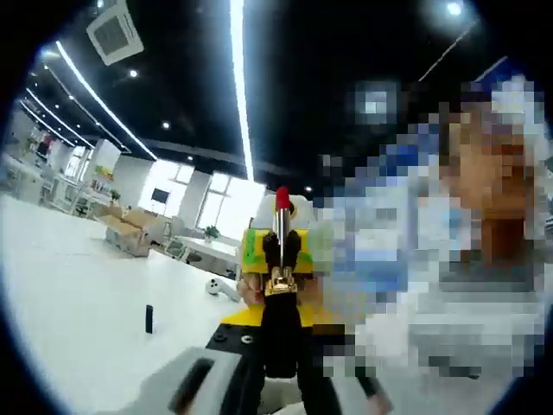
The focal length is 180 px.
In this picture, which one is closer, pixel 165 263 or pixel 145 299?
pixel 145 299

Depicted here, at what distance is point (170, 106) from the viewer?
2.534m

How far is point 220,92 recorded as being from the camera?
2.203 metres

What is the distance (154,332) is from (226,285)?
363 mm

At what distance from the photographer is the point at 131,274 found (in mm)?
406

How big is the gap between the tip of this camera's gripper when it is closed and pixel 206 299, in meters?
0.482

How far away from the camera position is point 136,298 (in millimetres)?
296

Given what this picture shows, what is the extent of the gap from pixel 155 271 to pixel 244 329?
2.162 feet

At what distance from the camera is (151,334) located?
212mm

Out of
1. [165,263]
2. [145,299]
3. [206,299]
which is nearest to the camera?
[145,299]

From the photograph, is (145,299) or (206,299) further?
(206,299)

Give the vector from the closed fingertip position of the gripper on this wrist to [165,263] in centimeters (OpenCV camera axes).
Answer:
(-53.1, 16.1, 58.3)

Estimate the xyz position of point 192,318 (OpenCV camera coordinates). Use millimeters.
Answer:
(-206, 236, 343)

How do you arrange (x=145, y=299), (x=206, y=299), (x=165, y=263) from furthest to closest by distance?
1. (x=165, y=263)
2. (x=206, y=299)
3. (x=145, y=299)

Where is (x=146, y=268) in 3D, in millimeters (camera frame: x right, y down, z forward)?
(-497, 188, 524)

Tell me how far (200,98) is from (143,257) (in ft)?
9.397

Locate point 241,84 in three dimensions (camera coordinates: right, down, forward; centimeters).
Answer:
(-45.1, -155.1, 166.9)

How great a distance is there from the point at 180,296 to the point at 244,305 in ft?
0.726

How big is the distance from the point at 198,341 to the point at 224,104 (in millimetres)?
3151

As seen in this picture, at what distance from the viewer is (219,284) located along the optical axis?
22.34 inches

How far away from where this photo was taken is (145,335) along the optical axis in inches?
7.75

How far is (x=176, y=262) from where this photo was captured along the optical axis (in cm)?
81.8

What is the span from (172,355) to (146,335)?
0.063 m

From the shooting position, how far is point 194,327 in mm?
311
